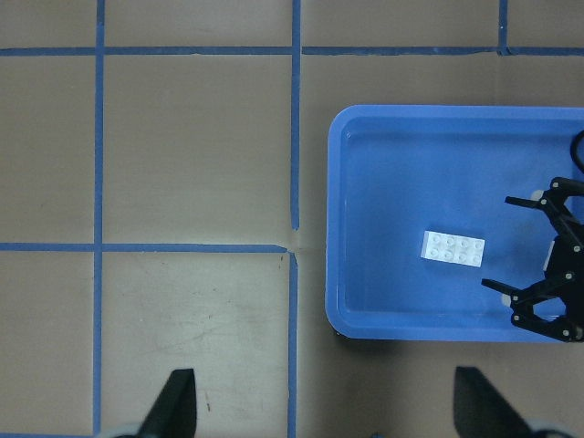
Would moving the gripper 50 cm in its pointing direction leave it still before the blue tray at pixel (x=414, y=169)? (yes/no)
No.
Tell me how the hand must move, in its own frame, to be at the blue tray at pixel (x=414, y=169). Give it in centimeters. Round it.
Right 13 cm, up 8 cm and forward 36 cm.
